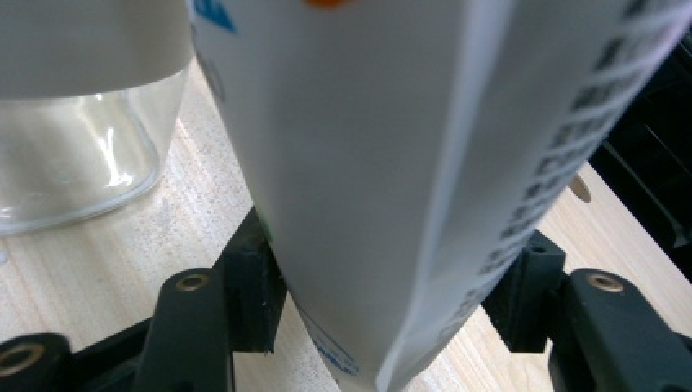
### Range to the bench located at (99, 245)?
~125mm

### I'd like to know the distance between the bench located at (99, 245) and the white-and-blue carton located at (392, 163).
~126mm

### Estimate the real-world distance between the point at (127, 371) and the point at (547, 224).
~320mm

### So how far away from us is the point at (312, 77) in this picture?
~40mm

### which is nearer, the point at (585, 183) or the point at (127, 371)
the point at (127, 371)

